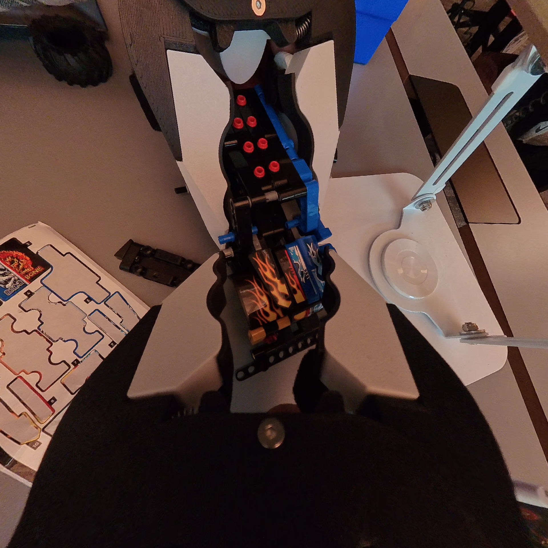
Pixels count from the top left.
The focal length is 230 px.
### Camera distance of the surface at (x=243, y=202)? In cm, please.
11.6 centimetres.

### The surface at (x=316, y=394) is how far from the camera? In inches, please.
7.0 inches.

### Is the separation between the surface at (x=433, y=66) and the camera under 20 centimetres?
No.

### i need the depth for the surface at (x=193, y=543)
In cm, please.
3.6 centimetres.

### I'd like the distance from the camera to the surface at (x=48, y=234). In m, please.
0.169 metres.

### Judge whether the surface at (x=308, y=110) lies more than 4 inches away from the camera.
Yes.

